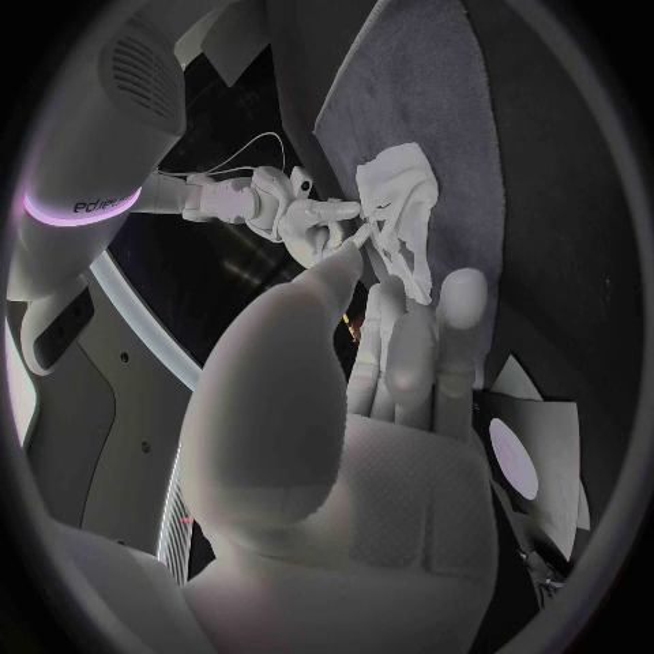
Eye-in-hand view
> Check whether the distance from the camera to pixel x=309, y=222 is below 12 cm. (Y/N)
N.
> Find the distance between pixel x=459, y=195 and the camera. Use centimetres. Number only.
8.9
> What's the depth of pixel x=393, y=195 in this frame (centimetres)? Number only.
16.4
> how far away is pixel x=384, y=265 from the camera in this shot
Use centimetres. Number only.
34.6
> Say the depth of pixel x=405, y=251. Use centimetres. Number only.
21.9
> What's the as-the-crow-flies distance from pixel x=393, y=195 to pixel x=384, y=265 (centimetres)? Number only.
18.8
